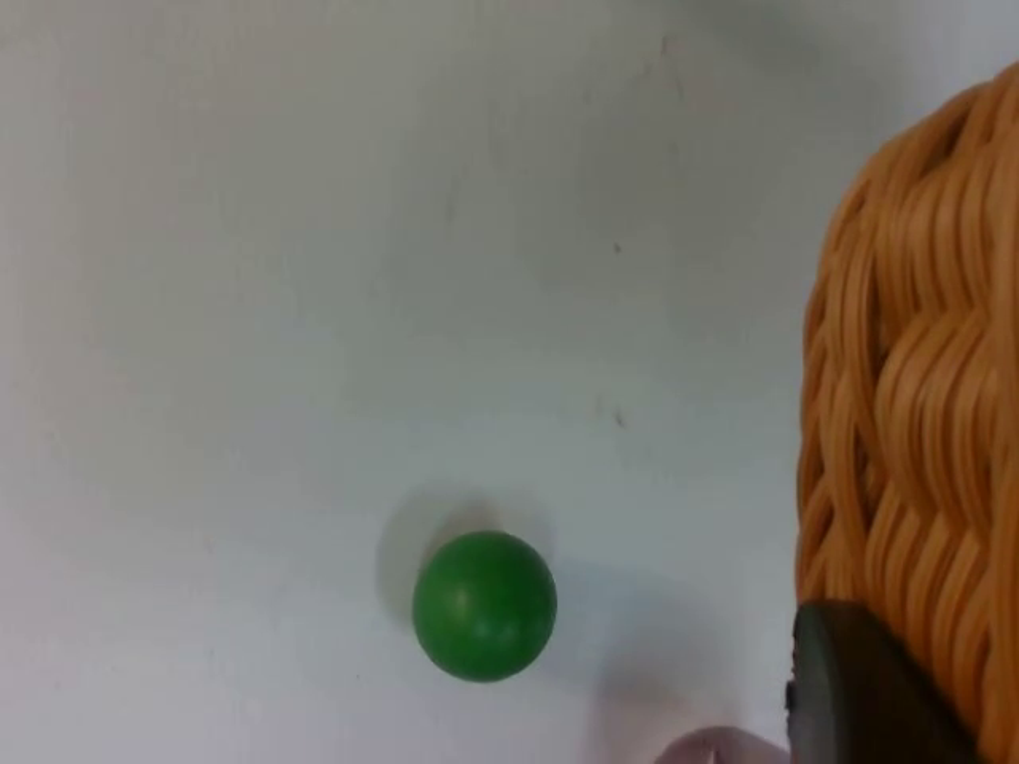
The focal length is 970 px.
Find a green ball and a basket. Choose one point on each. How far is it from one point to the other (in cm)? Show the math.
Green ball: at (486, 588), depth ≈ 27.6 cm
Basket: at (882, 541), depth ≈ 12.0 cm
Gap across the image ≈ 6.4 cm
Depth gap = 27.6 - 12.0 = 15.6 cm
Total distance = sqrt(gap across the image^2 + depth gap^2) = sqrt(6.4^2 + 15.6^2) = 16.9 cm
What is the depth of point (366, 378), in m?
0.289
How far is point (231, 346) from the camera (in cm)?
26.7
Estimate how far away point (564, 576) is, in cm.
33.2
